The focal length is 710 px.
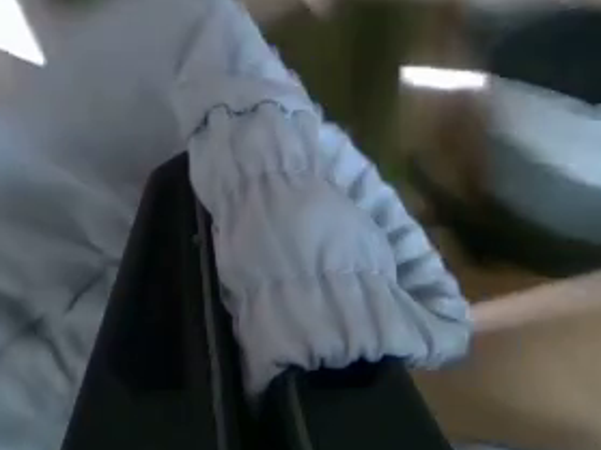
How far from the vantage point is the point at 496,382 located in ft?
3.942

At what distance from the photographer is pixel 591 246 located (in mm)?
1196

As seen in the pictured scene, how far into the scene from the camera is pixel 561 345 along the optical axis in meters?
1.224

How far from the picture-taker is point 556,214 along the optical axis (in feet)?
3.760

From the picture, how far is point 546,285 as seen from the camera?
49.97 inches

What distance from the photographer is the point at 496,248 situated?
1.302 m

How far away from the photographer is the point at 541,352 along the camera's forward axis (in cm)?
122.2

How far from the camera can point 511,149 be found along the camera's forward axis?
1086mm

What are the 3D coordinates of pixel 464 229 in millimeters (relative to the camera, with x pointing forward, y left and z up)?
(1328, -278, -6)

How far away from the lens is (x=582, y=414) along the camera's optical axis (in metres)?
1.167
